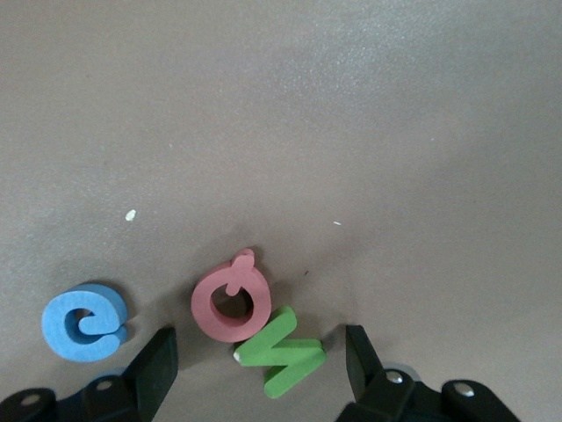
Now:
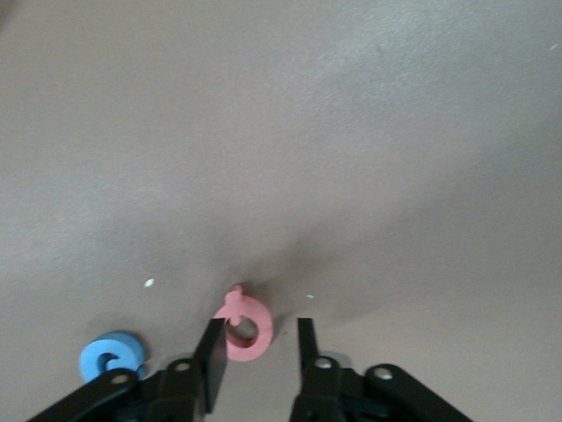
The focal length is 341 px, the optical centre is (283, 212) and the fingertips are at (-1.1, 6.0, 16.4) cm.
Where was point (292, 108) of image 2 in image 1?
out of view
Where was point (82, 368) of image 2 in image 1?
[46, 331]
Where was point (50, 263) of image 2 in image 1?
out of view
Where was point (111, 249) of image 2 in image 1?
[78, 171]
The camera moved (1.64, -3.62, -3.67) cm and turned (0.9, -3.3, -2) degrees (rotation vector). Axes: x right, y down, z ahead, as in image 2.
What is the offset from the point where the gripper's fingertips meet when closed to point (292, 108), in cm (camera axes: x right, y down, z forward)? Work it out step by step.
In image 1: out of view, so can't triangulate
Depth by eye: about 16.6 cm
Right of the camera = (x - centre x) * depth / focal length = (292 - 283) * 16.6 / 341 = 0.4 cm
Down from the camera = (y - centre y) * depth / focal length = (108 - 212) * 16.6 / 341 = -5.1 cm
From the fingertips = (right, down, depth) - fingertips = (0.4, -5.1, 16.6) - (-1.1, 6.0, 16.4) = (1.5, -11.1, 0.2) cm
Between the fingers? no
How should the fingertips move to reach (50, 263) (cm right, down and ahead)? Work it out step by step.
In image 1: out of view, so can't triangulate
Depth by eye: about 18.0 cm
Right of the camera = (x - centre x) * depth / focal length = (50 - 283) * 18.0 / 341 = -12.3 cm
Down from the camera = (y - centre y) * depth / focal length = (263 - 212) * 18.0 / 341 = 2.7 cm
From the fingertips = (right, down, depth) - fingertips = (-12.3, 2.7, 18.0) - (-1.1, 6.0, 16.4) = (-11.2, -3.3, 1.6) cm
Between the fingers? no
